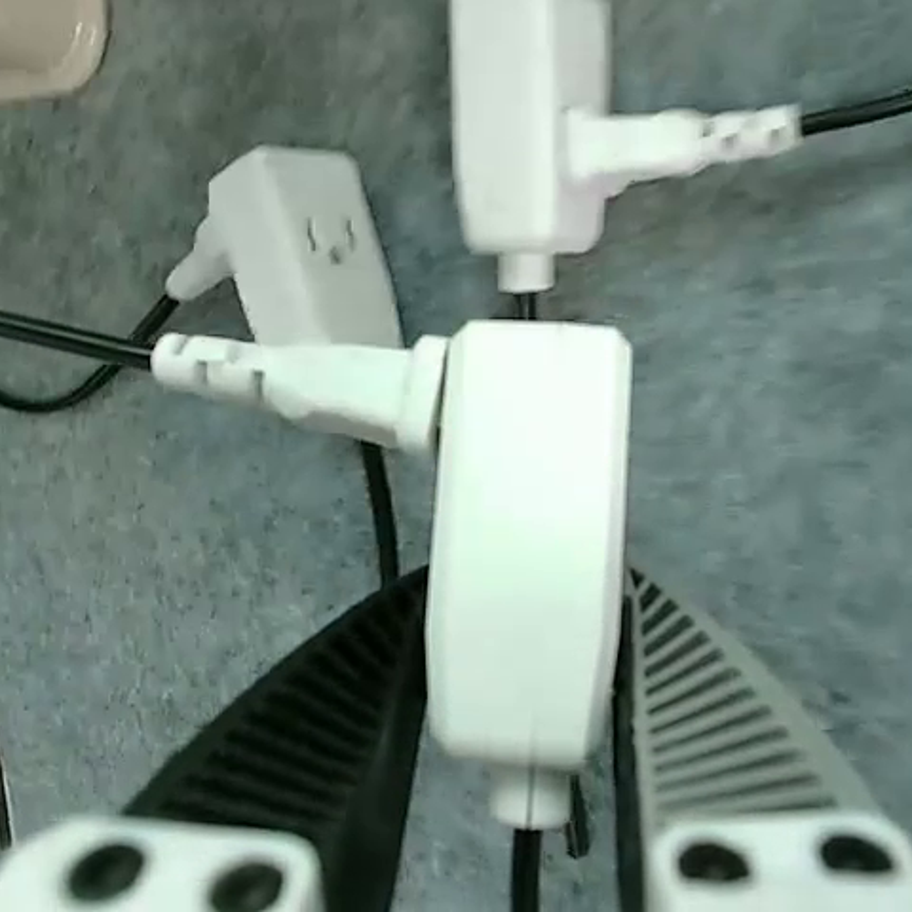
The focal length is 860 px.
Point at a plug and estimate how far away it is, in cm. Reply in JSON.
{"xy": [287, 227], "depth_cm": 17.0}
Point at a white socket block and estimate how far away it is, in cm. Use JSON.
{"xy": [0, 48], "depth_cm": 21.1}
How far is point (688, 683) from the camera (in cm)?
10.1
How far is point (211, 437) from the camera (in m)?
0.225
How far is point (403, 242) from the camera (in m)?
0.191
